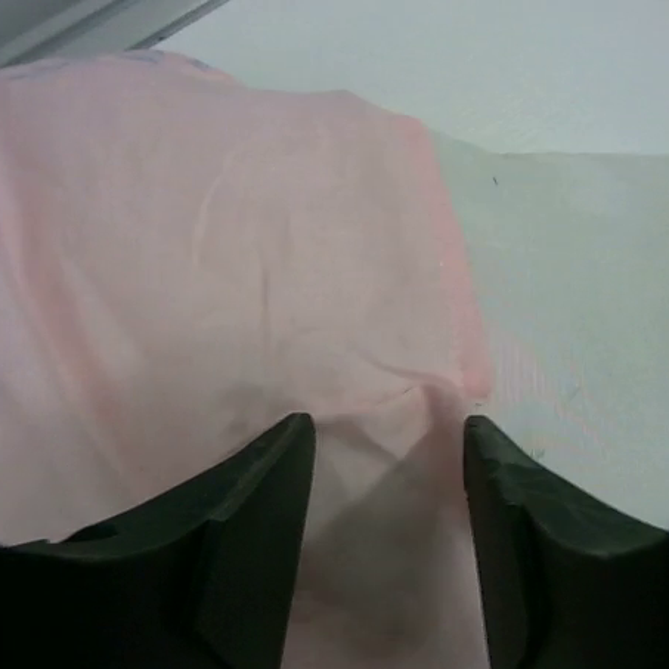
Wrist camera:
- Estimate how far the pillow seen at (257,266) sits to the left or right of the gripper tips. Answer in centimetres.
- Probably 4.2 cm left.
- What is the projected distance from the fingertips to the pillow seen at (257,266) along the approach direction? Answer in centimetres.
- Looks like 5.7 cm.
